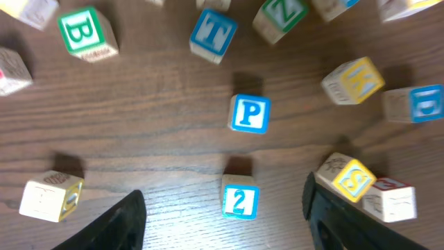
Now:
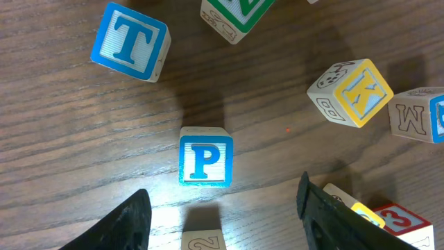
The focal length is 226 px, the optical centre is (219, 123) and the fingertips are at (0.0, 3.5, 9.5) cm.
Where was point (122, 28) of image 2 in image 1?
[210, 24]
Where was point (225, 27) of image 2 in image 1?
[270, 30]
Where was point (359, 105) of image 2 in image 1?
[357, 88]
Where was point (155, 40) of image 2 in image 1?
[228, 33]
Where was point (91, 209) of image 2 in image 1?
[161, 147]
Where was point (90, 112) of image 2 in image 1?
[173, 79]
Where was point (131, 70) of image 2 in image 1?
[212, 50]
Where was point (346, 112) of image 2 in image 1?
[348, 93]
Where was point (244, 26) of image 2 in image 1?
[283, 29]
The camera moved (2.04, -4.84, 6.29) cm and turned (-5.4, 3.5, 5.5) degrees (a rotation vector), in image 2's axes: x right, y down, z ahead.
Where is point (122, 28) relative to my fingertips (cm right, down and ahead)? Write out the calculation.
Match in image 1: (210, 24)
Lens distortion: small
Without the rotation = (210, 24) rotated by (5.4, -3.5, -5.5) degrees = (184, -1)
Disparity in x = 184 - 122 = 62 px
Pixels from centre = 184 - 219 = -35 px
Depth = (focal length · move right - pixels from centre · move ahead) / disparity = (226 · 2.04 - (-35) · 6.29) / 62 = (461.04 - (-220.15)) / 62 = 681.19 / 62 = 11.0 cm
Right of the camera = (x - centre x) · depth / focal length = (122 - 219) · 11.0 / 226 = -4.7 cm
Down from the camera = (y - centre y) · depth / focal length = (28 - 123) · 11.0 / 226 = -4.6 cm
From the fingertips = (right, down, depth) - fingertips = (-4.7, -4.6, 11.0) - (0.0, 3.5, 9.5) = (-4.7, -8.1, 1.5) cm
Between the fingers? no
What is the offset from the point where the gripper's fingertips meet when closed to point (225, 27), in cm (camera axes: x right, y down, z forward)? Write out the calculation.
Match in image 1: (270, 30)
Lens distortion: small
Without the rotation = (270, 30) rotated by (5.4, -3.5, -5.5) degrees = (247, 1)
Disparity in y = 1 - 27 = -26 px
Pixels from centre = 1 - 123 = -122 px
Depth = (focal length · move down - pixels from centre · move ahead) / disparity = (226 · (-4.84) - (-122) · 6.29) / (-26) = (-1093.84 - (-767.38)) / (-26) = -326.46 / (-26) = 12.6 cm
Right of the camera = (x - centre x) · depth / focal length = (225 - 219) · 12.6 / 226 = 0.3 cm
Down from the camera = (y - centre y) · depth / focal length = (27 - 123) · 12.6 / 226 = -5.4 cm
From the fingertips = (right, down, depth) - fingertips = (0.3, -5.4, 12.6) - (0.0, 3.5, 9.5) = (0.3, -8.9, 3.1) cm
Between the fingers? no
